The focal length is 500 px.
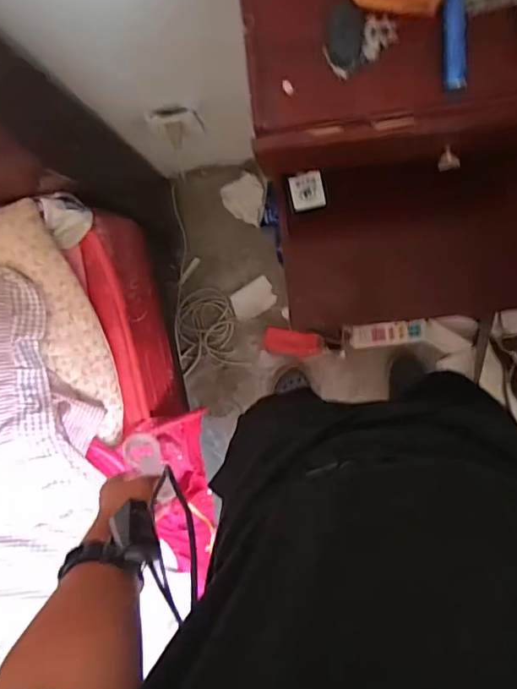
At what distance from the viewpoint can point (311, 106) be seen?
53.8cm

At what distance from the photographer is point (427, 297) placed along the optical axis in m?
0.828

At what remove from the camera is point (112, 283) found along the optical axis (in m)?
0.871

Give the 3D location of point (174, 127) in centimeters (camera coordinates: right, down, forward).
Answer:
(-14.0, -37.2, 95.0)

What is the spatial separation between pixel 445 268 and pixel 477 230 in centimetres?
7.4

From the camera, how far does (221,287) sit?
125.7 centimetres

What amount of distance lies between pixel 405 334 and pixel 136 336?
61.8 centimetres

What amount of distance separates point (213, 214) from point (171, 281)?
18.8 centimetres

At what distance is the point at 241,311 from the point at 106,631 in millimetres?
943

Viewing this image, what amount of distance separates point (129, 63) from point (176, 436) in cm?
62.1

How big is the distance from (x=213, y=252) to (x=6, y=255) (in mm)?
510

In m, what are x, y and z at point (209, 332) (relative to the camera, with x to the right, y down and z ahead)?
(-0.114, -0.023, 1.234)

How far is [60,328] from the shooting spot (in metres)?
0.831

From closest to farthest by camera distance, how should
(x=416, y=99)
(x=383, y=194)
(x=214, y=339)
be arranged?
(x=416, y=99) < (x=383, y=194) < (x=214, y=339)

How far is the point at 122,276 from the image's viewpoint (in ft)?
2.923

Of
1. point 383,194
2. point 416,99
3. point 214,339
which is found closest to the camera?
point 416,99

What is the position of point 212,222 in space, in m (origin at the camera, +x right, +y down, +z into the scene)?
(-0.102, -0.279, 1.240)

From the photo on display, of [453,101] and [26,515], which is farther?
[26,515]

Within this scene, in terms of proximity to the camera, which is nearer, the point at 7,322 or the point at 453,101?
the point at 453,101

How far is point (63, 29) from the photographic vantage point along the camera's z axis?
2.725ft

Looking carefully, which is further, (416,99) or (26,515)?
(26,515)

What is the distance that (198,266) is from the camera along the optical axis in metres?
1.258

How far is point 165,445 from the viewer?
879mm
